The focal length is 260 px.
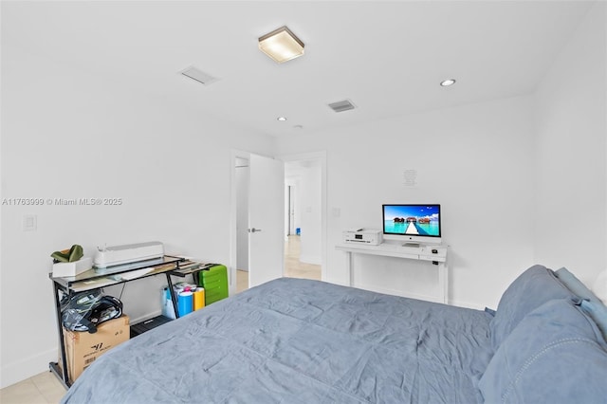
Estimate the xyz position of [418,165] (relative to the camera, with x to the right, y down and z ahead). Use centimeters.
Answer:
(151, -48, 343)

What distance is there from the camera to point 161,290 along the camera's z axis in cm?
294

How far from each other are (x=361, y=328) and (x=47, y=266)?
8.13ft

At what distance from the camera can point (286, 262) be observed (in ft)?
19.4

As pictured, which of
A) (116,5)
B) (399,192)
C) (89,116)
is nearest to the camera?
(116,5)

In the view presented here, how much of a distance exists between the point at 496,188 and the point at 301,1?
2.84 meters

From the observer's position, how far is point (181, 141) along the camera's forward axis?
312 centimetres

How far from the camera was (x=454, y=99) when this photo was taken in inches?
116

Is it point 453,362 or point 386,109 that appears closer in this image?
point 453,362

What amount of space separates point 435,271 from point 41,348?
156 inches

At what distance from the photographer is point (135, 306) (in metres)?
2.71

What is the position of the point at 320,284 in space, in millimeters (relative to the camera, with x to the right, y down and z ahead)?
(135, 677, 2137)

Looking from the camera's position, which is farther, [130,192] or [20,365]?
[130,192]

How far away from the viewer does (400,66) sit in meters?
2.26

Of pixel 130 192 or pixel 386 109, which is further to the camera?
pixel 386 109

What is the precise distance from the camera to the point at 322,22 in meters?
1.69

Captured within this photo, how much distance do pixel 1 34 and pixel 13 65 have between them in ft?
0.69

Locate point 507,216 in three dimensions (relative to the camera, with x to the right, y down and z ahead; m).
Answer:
(2.28, 0.16, 2.93)

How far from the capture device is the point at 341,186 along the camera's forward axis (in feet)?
13.0

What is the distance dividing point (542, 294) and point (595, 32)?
62.4 inches

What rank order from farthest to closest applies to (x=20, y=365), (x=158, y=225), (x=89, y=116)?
1. (x=158, y=225)
2. (x=89, y=116)
3. (x=20, y=365)

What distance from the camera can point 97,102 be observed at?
2.41 meters

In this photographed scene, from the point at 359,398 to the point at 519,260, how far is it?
115 inches
